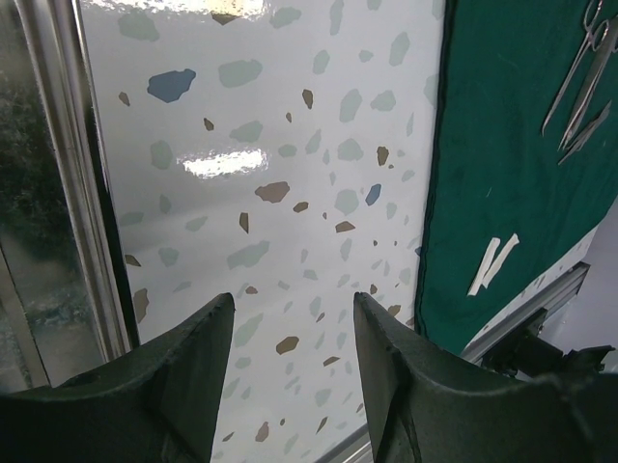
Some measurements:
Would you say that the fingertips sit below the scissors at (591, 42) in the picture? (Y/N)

Y

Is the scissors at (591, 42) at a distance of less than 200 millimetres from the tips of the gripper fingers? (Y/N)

N

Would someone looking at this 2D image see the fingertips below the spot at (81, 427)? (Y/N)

N

